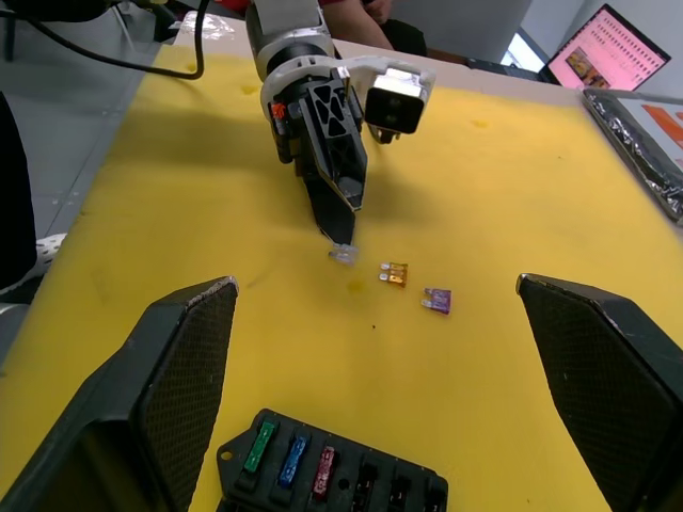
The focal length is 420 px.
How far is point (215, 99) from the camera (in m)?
0.383
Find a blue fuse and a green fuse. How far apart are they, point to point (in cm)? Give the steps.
Blue fuse: pixel (290, 460), depth ≈ 17.1 cm
Green fuse: pixel (256, 449), depth ≈ 17.5 cm
Offset in the image plane ≈ 1.5 cm
Depth offset = 17.5 - 17.1 = 0.4 cm
Straight-line distance = √(offset in the image plane² + depth offset²) = √(1.5² + 0.4²) = 1.6 cm
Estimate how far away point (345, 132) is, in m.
0.263
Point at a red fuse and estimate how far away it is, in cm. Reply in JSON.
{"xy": [322, 472], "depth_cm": 16.8}
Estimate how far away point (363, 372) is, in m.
0.231
